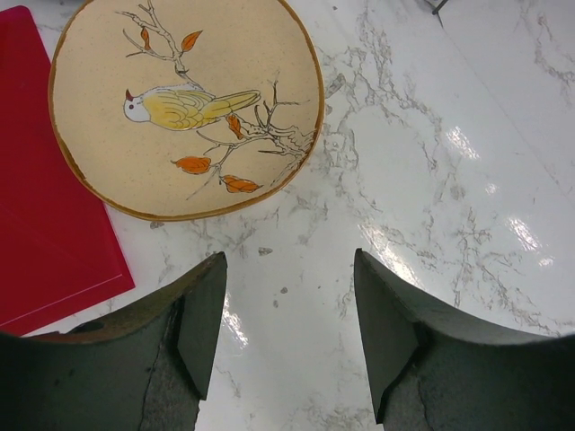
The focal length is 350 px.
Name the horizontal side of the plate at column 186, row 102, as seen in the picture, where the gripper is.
right
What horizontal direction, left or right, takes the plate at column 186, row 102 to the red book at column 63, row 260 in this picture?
left
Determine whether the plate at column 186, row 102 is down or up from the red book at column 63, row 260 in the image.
up
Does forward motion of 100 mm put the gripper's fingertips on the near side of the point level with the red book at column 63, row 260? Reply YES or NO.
NO
